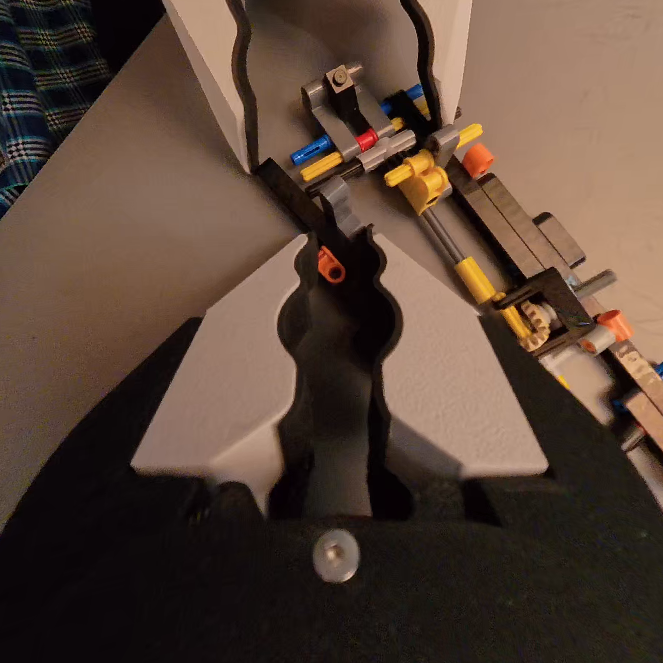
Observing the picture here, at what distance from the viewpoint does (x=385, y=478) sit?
0.144m

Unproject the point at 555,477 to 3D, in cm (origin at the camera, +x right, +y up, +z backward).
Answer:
(3.5, -2.2, -6.5)

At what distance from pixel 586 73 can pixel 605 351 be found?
0.116 meters

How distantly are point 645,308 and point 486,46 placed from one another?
4.86 inches

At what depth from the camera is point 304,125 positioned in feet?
0.514

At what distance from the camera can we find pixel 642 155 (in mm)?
150

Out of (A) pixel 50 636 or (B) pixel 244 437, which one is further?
(B) pixel 244 437

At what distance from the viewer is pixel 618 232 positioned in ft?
0.486

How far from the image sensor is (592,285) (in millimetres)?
133

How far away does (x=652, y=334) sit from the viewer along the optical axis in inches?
5.68

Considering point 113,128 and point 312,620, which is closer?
point 312,620

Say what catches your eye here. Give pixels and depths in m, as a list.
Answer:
- small grey connector (341, 205): 0.137 m
- black beam (281, 184): 0.147 m
- orange pin (330, 260): 0.143 m

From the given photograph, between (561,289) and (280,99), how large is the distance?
0.131m

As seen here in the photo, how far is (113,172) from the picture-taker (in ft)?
0.517

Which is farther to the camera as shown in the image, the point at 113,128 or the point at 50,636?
the point at 113,128

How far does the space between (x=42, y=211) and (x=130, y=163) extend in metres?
0.038

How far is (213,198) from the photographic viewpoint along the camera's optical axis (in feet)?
0.510

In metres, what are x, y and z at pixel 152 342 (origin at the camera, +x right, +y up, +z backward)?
(-0.065, -0.003, -0.151)
